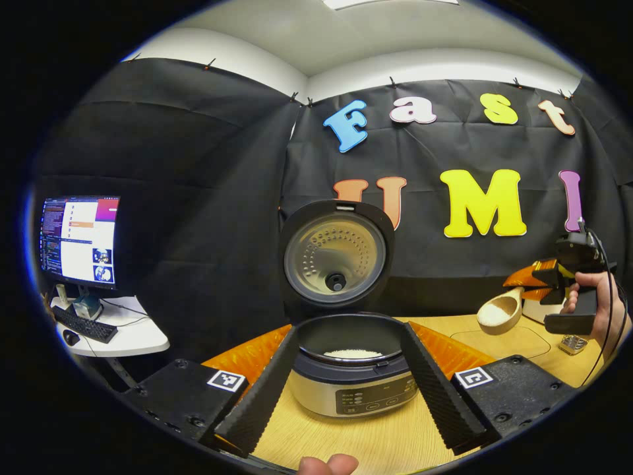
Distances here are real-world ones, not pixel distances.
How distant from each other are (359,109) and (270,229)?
2.793 ft

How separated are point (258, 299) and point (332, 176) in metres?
0.737

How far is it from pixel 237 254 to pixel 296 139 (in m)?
0.765

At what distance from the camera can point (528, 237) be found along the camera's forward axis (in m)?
0.464

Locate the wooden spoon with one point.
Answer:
[500,310]

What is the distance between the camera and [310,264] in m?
0.378

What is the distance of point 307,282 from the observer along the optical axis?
0.385 metres

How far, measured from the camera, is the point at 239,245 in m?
0.884

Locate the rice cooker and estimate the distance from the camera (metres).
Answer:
[353,389], 0.173 metres

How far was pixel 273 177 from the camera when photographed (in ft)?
3.303

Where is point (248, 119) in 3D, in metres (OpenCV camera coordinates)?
(-0.378, -0.679, 0.882)

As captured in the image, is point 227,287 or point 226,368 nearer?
point 226,368

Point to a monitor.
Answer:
[80,241]

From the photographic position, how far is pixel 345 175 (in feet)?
3.038

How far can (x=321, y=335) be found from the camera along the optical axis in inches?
13.73

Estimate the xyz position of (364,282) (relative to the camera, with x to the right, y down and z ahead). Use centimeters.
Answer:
(9.6, 10.6, 41.0)

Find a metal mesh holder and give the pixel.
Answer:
(572, 343)

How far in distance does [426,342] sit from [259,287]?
2.949 ft

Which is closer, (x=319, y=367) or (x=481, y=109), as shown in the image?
(x=319, y=367)

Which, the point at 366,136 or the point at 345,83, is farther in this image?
the point at 345,83

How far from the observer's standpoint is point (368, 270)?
1.331ft
